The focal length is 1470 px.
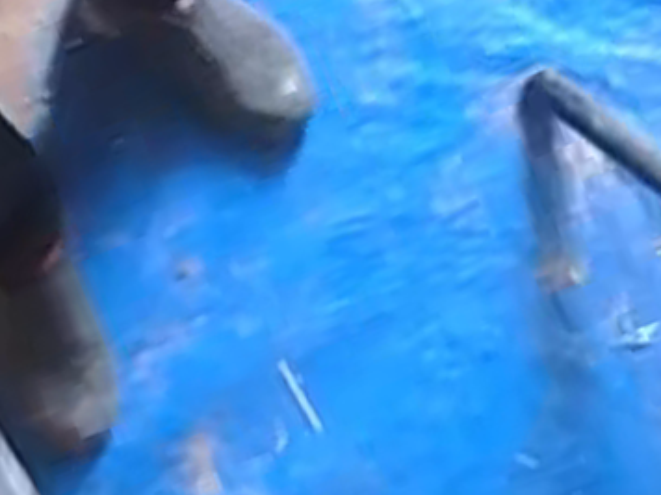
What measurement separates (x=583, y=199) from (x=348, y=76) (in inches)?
9.75

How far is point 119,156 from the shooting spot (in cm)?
138.8

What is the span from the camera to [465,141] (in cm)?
139.9

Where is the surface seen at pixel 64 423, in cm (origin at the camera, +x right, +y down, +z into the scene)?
(-24.3, 16.1, 132.3)

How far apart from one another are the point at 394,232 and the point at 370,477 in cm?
23.0

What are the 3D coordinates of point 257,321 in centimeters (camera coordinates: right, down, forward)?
(-6.8, 6.9, 136.5)

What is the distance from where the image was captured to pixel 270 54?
1393 millimetres

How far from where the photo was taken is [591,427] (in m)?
1.34

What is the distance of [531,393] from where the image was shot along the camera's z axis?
4.443 feet

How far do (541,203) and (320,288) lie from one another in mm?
220

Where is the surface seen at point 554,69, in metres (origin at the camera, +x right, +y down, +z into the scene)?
(0.209, -0.167, 1.414)

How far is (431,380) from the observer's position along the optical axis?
4.465 ft

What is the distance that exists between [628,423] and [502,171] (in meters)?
0.26

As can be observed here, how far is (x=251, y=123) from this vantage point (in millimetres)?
1388

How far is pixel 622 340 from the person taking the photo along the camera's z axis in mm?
1363

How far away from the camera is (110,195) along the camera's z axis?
1.38m

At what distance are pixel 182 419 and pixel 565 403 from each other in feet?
1.14

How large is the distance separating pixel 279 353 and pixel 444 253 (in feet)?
0.59
